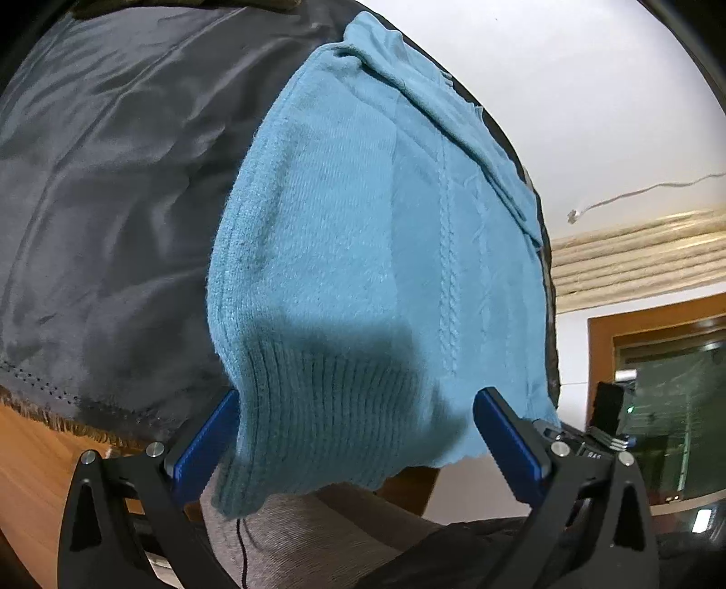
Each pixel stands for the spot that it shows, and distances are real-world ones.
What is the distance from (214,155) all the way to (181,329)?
0.306 feet

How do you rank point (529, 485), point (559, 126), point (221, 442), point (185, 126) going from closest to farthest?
point (529, 485) → point (221, 442) → point (185, 126) → point (559, 126)

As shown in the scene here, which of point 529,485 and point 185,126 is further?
point 185,126

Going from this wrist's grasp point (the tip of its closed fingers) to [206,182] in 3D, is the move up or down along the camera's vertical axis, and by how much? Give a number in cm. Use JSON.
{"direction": "up", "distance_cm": 9.9}

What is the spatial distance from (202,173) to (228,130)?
0.117ft

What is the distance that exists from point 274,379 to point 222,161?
0.379 feet

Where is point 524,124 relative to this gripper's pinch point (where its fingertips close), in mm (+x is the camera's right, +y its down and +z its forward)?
(572, -679, 552)

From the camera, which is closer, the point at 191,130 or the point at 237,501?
the point at 237,501

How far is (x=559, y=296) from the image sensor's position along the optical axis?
1036 millimetres

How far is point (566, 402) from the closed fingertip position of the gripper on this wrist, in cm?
118.3

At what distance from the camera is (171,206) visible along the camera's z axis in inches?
4.08

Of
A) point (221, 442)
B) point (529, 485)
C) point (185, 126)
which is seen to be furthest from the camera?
point (185, 126)

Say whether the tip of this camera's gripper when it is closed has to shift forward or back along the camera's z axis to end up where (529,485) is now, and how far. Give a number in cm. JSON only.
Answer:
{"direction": "back", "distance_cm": 6.9}

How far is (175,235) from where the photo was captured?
10.5 centimetres

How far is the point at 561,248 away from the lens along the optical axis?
1.06m

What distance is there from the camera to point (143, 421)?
3.29 inches

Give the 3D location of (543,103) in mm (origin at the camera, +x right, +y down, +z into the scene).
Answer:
(613, -687, 579)

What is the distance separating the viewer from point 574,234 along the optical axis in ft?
3.27

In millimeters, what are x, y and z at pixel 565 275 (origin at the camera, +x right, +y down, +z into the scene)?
(947, -159, 1027)

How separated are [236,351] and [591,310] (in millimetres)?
1381

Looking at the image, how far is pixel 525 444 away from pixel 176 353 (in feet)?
0.45

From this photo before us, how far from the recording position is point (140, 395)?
8.5 cm

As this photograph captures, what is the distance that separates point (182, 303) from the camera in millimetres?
104

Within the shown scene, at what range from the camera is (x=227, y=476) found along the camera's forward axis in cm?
8.6

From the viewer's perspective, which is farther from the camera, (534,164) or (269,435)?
(534,164)

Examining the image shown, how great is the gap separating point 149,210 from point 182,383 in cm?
8.1

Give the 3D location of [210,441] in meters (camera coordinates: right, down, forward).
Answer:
(-0.048, 0.043, 0.074)
